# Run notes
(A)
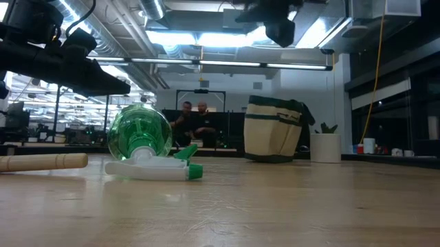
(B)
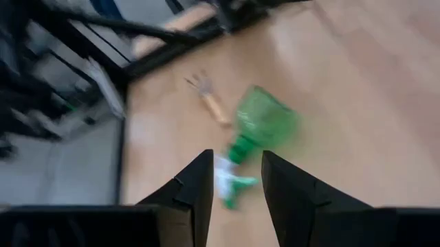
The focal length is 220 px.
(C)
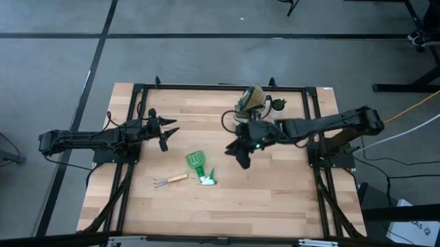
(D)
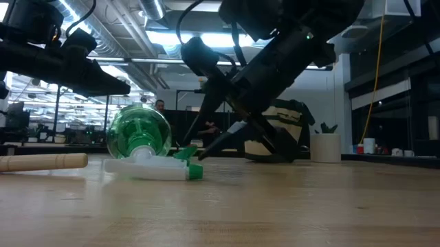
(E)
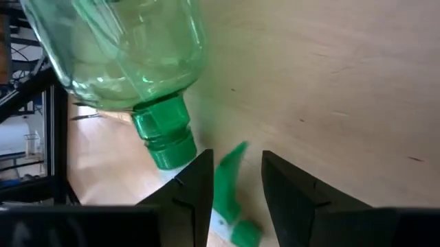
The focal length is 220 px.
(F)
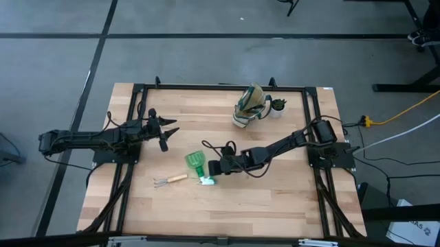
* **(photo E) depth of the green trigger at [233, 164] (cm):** 14
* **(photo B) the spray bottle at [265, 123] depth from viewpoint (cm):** 31
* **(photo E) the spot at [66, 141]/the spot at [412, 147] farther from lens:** spot at [66, 141]
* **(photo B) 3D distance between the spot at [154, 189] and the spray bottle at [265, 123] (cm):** 24
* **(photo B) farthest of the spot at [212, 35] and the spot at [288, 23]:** spot at [212, 35]
